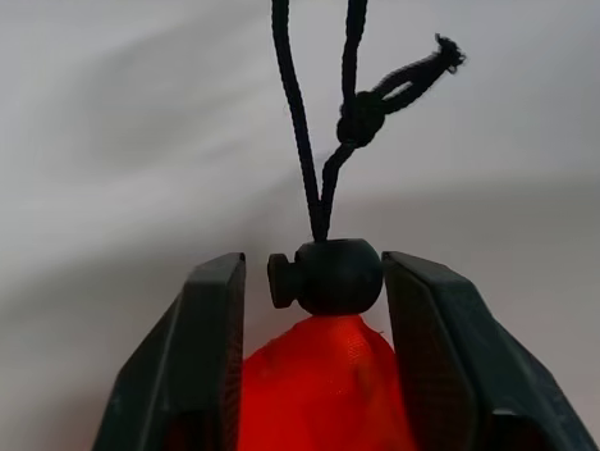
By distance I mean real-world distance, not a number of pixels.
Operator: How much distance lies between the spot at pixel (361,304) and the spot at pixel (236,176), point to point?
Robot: About 67 millimeters.
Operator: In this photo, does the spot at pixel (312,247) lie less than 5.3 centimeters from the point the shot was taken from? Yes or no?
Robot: No.
